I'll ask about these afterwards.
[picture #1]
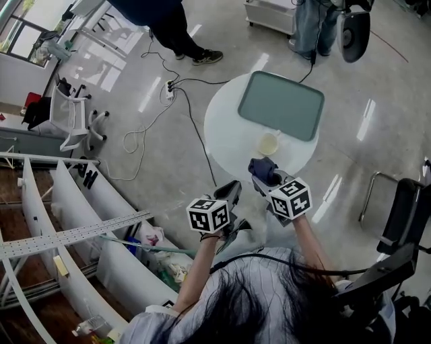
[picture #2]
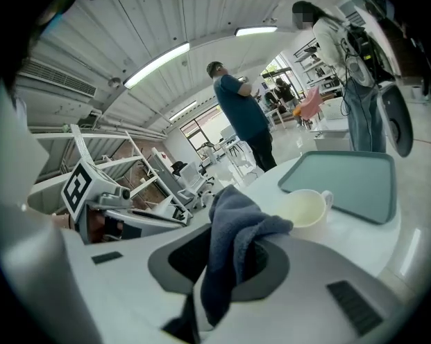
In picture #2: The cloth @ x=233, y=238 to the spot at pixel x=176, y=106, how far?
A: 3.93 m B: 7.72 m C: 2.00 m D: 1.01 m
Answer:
A
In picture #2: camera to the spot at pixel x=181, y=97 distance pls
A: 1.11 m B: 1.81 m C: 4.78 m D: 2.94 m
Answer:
D
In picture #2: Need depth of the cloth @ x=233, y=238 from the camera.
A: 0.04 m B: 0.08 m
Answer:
B
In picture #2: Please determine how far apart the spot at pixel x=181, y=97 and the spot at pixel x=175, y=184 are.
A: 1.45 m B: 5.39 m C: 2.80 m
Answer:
C
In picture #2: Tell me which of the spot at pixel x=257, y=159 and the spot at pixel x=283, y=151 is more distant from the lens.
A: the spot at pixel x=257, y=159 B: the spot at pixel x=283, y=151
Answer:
B
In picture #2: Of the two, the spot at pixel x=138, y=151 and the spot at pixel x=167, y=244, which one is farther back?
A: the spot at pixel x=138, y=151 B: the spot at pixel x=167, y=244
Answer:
A
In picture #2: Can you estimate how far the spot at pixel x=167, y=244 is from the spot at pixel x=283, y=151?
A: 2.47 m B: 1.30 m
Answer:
A
